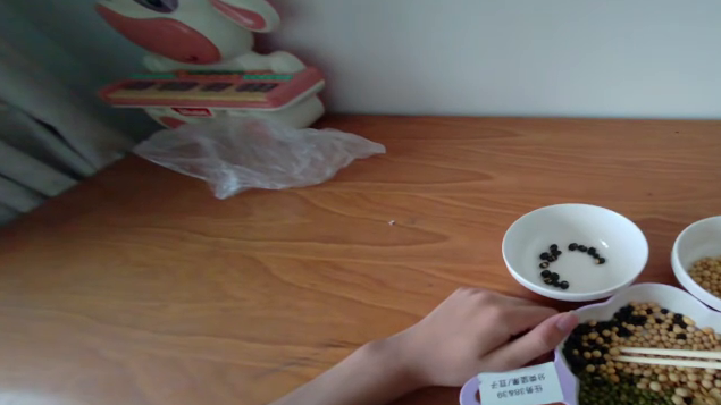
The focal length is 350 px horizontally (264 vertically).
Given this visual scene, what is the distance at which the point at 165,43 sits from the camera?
597 mm

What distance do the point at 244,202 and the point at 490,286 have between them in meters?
0.35

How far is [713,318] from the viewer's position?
0.17 meters

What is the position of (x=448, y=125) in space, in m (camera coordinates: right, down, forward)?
(0.126, -0.156, 0.544)

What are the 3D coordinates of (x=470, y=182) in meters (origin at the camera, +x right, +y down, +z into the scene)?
(0.125, -0.034, 0.425)

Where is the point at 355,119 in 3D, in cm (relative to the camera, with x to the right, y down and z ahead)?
(-0.1, -17.4, 63.0)

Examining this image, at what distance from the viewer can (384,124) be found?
595mm

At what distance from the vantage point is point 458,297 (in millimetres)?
257

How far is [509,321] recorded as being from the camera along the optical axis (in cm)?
21.2

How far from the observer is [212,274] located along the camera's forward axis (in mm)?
447

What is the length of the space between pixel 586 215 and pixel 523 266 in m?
0.08

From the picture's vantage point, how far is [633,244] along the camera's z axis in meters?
0.22

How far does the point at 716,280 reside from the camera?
198 millimetres

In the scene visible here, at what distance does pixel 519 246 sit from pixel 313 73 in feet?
1.51

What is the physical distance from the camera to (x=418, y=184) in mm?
455
